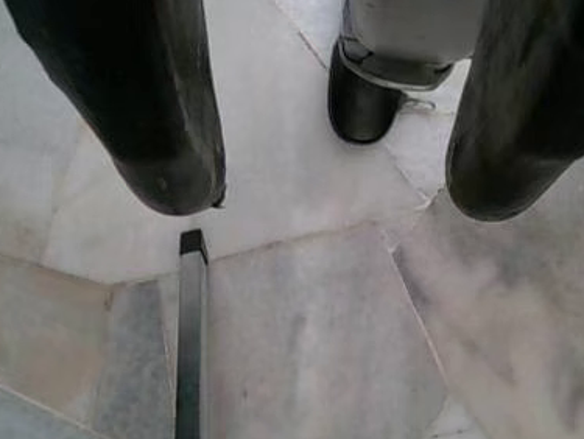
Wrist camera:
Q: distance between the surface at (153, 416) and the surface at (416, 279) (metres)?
0.295 m
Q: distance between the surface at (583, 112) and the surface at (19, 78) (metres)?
0.654 m
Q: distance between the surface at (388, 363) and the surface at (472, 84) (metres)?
0.572 m
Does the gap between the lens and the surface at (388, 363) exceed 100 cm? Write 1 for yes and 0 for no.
0
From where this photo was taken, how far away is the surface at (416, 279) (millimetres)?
637 mm
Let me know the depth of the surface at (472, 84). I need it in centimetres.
9.5 cm
